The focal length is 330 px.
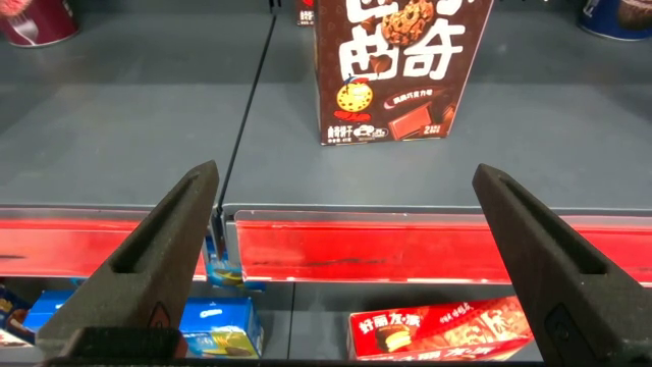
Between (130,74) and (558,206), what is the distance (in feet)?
1.158

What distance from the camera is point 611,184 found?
209 millimetres

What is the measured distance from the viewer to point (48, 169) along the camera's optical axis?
0.225m

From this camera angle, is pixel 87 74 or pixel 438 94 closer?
pixel 438 94

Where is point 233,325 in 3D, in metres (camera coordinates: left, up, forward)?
(0.122, -0.188, 0.437)

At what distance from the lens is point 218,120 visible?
0.841 ft

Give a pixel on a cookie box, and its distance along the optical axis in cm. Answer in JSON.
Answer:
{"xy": [392, 66], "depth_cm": 19.4}

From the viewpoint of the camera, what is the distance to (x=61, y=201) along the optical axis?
0.678 ft

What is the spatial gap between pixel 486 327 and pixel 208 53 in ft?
1.572

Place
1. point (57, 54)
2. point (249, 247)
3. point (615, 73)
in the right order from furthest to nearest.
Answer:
point (57, 54) > point (615, 73) > point (249, 247)

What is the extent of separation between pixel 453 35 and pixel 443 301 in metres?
0.505

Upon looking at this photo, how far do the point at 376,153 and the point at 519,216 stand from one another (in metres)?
0.140

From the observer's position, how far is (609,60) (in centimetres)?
30.2

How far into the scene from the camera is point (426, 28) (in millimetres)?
179

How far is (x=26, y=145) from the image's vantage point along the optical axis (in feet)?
0.793

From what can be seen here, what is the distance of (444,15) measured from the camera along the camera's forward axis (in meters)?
0.175

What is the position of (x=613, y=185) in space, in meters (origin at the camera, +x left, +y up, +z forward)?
(-0.182, -0.001, 0.209)
